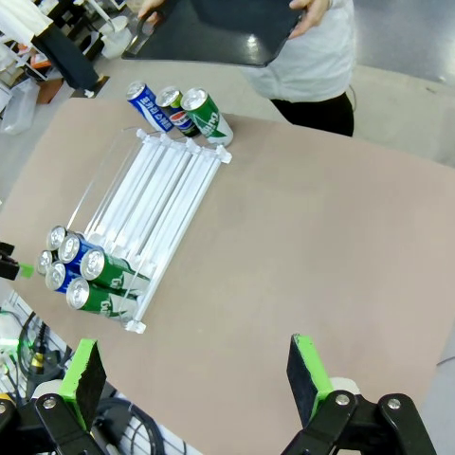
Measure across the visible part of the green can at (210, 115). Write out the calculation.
Actual size ≈ 4.9 cm
Opposite edges: (197, 126), (218, 110)
Size in pixels = √((218 − 197)² + (126 − 110)²) = 26 px
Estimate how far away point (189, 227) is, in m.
0.646
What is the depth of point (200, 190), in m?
0.655
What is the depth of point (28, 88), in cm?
282.4
